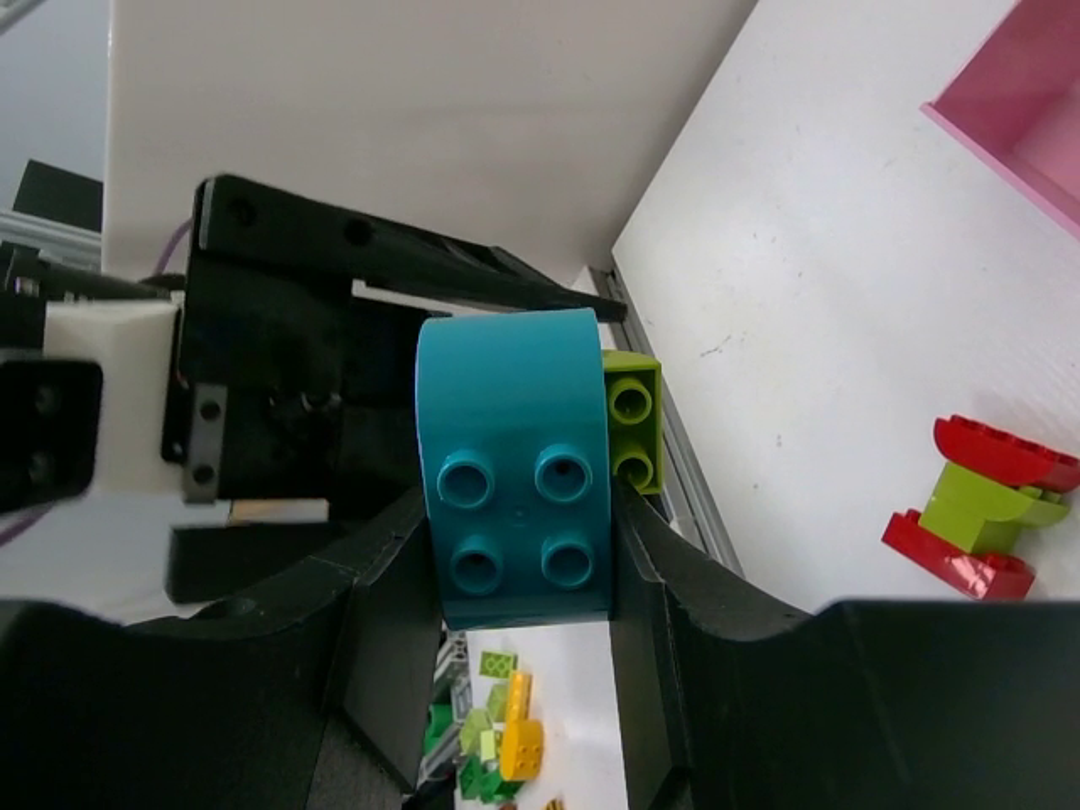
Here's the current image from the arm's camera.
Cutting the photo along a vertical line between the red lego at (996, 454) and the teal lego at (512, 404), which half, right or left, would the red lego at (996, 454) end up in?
Right.
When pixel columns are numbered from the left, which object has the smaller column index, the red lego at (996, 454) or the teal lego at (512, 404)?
The teal lego.
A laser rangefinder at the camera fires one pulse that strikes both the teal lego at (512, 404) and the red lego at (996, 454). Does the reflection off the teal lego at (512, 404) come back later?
No.
